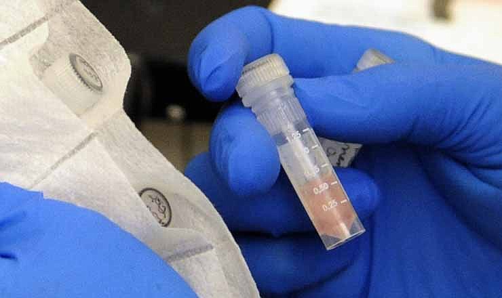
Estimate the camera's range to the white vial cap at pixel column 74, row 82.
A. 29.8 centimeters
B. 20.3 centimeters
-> B
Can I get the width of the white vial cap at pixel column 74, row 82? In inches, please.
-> 0.5 inches.
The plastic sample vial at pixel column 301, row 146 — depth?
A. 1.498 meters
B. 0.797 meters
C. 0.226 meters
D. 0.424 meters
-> C
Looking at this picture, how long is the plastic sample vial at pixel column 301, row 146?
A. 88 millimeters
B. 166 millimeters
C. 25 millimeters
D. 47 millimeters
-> D
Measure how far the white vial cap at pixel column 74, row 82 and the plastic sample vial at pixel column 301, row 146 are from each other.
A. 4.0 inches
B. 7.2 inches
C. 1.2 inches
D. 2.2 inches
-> D
